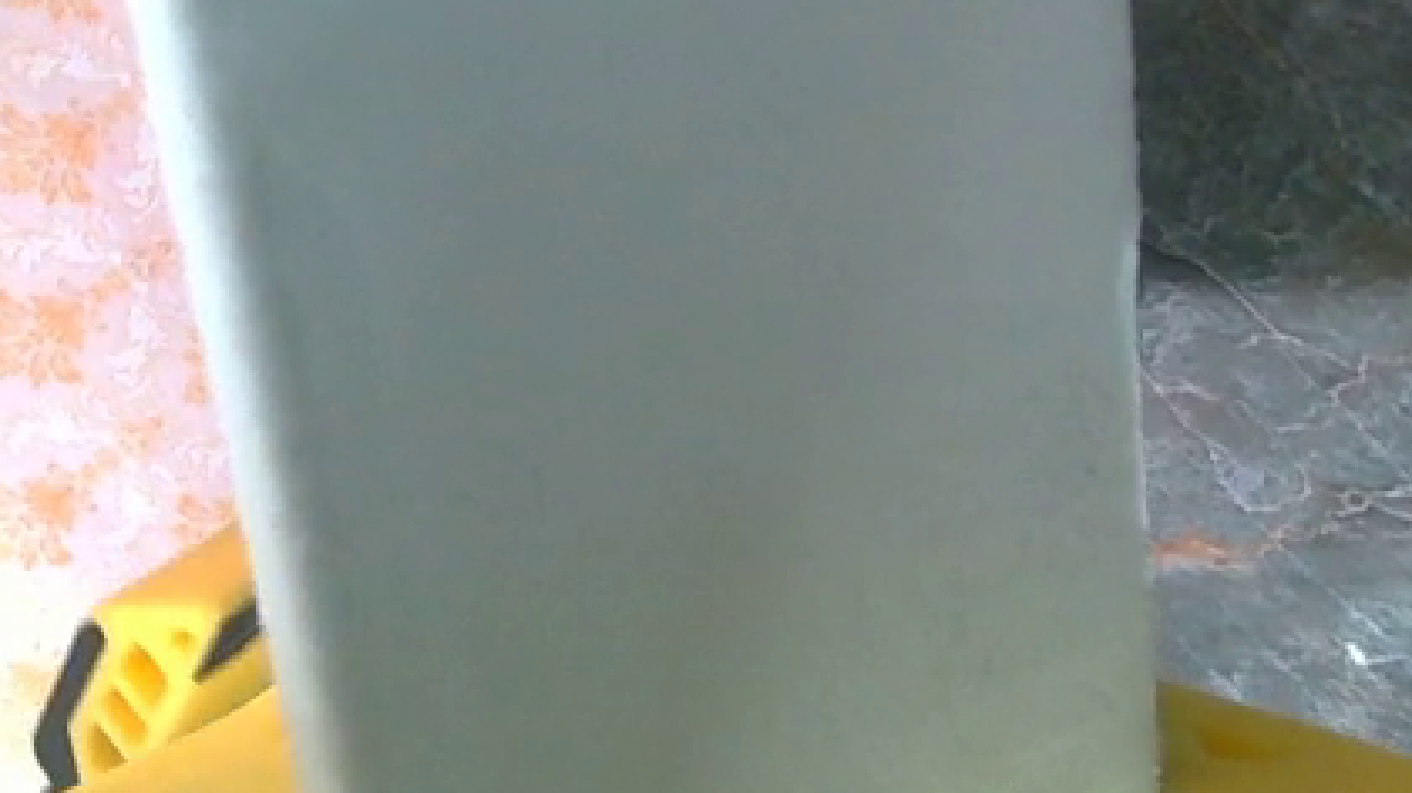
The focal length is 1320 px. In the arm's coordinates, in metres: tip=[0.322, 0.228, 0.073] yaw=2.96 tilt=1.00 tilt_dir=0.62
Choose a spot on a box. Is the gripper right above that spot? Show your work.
Box: pixel (697, 455)
Spot straight below the gripper: (1299, 248)
Offset right in the image ≈ -0.008 m
Offset up in the image ≈ 0.045 m, ignoring height (the point only appears below the landing spot because of the viewpoint)
Image right, in the arm's axes = (cos(yaw), sin(yaw)) = (cos(2.96), sin(2.96)) = (-0.984, 0.181)
Image up, in the arm's axes = (-sin(yaw), cos(yaw)) = (-0.181, -0.984)
Move = offset right × image right + offset up × image up = -0.008 × (-0.984, 0.181) + 0.045 × (-0.181, -0.984) = (0.000, -0.046) m
Target = tip + move = (0.322, 0.228) + (0.000, -0.046) = (0.322, 0.182) m
Length of the move = √(0.000² + (-0.046)²) = 0.046 m
Lined up (within 0.02 m)? 0.046 ≥ 0.02, so no
